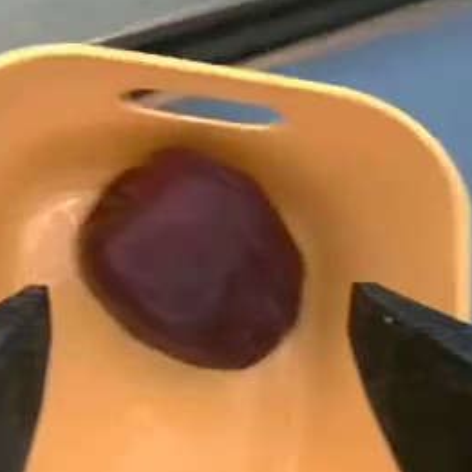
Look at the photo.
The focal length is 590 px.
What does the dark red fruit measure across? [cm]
6.0cm
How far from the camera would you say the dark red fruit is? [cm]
17.4cm
